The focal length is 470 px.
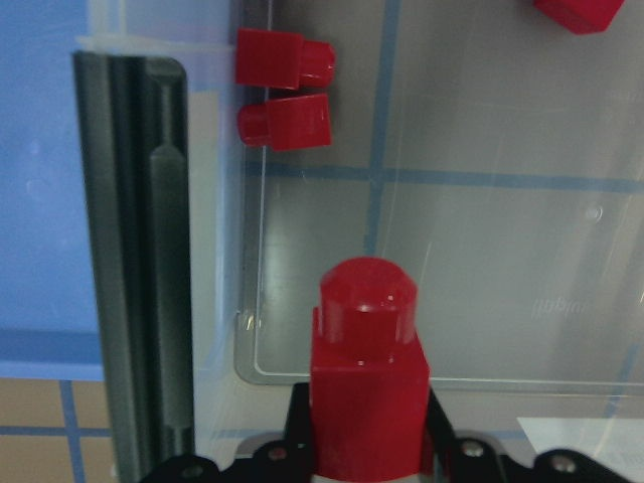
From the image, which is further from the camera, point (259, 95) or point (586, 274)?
point (586, 274)

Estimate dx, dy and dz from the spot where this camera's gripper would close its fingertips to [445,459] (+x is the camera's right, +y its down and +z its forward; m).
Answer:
(0.017, -0.005, -0.047)

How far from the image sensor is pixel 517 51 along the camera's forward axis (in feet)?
1.01

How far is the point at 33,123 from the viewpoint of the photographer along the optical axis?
30.7 centimetres

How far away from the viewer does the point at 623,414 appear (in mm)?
421

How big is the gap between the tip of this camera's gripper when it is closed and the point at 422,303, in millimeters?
221

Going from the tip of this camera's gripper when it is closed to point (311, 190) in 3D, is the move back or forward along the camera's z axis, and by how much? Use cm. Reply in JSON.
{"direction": "forward", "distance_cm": 17.4}

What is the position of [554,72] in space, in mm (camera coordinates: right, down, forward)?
(155, -115, 314)

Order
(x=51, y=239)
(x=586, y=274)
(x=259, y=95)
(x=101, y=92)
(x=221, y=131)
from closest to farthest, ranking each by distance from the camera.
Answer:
1. (x=101, y=92)
2. (x=221, y=131)
3. (x=259, y=95)
4. (x=51, y=239)
5. (x=586, y=274)

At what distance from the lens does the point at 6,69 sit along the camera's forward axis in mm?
295

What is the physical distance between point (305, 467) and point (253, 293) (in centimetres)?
25.3

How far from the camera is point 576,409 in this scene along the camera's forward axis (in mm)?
413

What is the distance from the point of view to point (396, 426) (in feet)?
0.41

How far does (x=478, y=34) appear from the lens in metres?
0.30

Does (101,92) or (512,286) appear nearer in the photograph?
(101,92)

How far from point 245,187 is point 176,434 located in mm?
180

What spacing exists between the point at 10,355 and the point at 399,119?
332mm

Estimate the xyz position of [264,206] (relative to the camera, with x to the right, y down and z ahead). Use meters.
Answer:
(-0.044, -0.026, 0.336)

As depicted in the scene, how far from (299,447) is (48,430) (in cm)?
38.0

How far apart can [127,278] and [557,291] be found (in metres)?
0.33

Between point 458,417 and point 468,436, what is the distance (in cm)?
32.3

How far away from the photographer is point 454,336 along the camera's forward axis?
1.260ft

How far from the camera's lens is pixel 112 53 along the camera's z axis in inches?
5.48

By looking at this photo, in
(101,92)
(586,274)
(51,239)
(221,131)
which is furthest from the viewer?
(586,274)

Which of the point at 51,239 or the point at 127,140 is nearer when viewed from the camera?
the point at 127,140

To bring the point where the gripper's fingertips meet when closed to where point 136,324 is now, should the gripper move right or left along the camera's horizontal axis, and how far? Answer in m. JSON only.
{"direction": "left", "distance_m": 0.080}

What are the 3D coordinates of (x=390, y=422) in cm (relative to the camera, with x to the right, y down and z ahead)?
(1.7, 4.7, 12.3)
